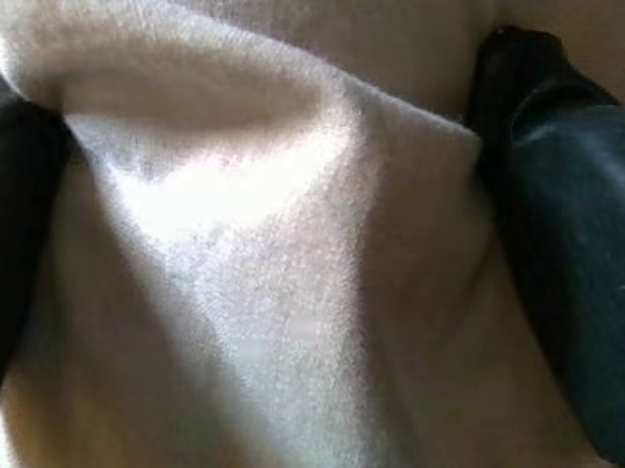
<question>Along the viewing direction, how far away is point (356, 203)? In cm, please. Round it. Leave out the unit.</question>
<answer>7</answer>
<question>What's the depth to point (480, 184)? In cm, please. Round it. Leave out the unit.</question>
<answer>8</answer>
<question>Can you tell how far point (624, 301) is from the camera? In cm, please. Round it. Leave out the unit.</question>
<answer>6</answer>
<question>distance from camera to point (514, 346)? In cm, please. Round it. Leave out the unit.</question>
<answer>8</answer>
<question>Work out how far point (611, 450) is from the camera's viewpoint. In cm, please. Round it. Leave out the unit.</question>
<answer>7</answer>
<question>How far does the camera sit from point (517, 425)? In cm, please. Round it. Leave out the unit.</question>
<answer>8</answer>
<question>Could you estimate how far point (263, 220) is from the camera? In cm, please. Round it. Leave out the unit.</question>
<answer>7</answer>
